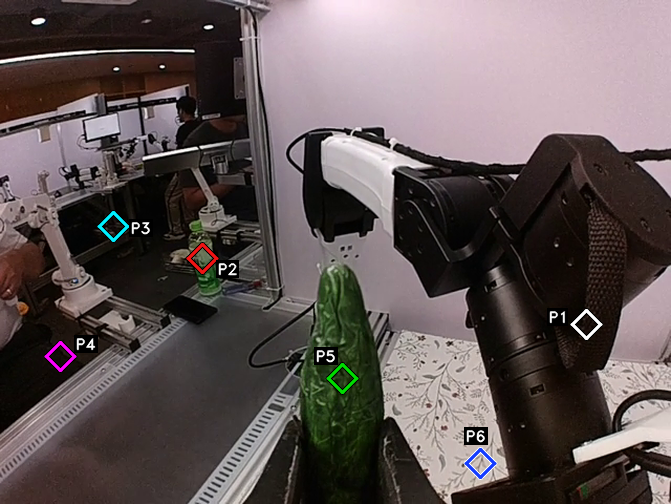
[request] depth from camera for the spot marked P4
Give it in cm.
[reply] 72.6 centimeters
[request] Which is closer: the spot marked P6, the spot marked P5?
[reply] The spot marked P5
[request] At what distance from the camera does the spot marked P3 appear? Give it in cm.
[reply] 317.3 centimeters
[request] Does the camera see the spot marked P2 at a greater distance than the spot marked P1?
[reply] Yes
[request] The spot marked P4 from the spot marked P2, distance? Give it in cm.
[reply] 49.7 centimeters
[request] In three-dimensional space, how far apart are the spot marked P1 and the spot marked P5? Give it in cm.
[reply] 9.1 centimeters
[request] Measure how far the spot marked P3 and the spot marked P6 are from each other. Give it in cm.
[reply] 375.2 centimeters
